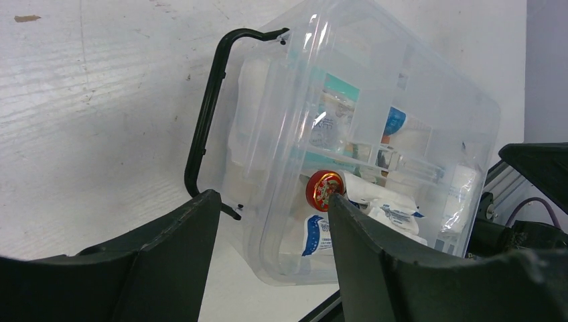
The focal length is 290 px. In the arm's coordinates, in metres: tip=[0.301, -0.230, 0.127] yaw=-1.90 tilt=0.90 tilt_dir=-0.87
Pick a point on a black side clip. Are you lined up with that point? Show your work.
Black side clip: pixel (190, 182)
Where the gripper would land if it went straight down: (202, 167)
Gap right in the image ≈ -0.012 m
Gap up in the image ≈ -0.011 m
Image right, in the arm's axes = (cos(yaw), sin(yaw)) = (cos(-1.90), sin(-1.90)) = (-0.323, -0.946)
Image up, in the arm's axes = (-sin(yaw), cos(yaw)) = (0.946, -0.323)
Move = gap right × image right + gap up × image up = -0.012 × (-0.323, -0.946) + (-0.011) × (0.946, -0.323) = (-0.007, 0.015) m
Goal = tip + move = (0.301, -0.230) + (-0.007, 0.015) = (0.294, -0.215) m
Length of the move = √((-0.007)² + 0.015²) = 0.017 m
Lined up (within 0.02 m)? 0.017 < 0.02, so yes
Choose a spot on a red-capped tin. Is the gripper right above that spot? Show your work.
Red-capped tin: pixel (326, 181)
Where the gripper would land if it went straight down: (202, 167)
Gap right in the image ≈ 0.039 m
Gap up in the image ≈ 0.004 m
Image right, in the arm's axes = (cos(yaw), sin(yaw)) = (cos(-1.90), sin(-1.90)) = (-0.323, -0.946)
Image up, in the arm's axes = (-sin(yaw), cos(yaw)) = (0.946, -0.323)
Move = gap right × image right + gap up × image up = 0.039 × (-0.323, -0.946) + 0.004 × (0.946, -0.323) = (-0.009, -0.038) m
Goal = tip + move = (0.301, -0.230) + (-0.009, -0.038) = (0.292, -0.268) m
Length of the move = √((-0.009)² + (-0.038)²) = 0.039 m
Lined up (within 0.02 m)? 0.039 ≥ 0.02, so no
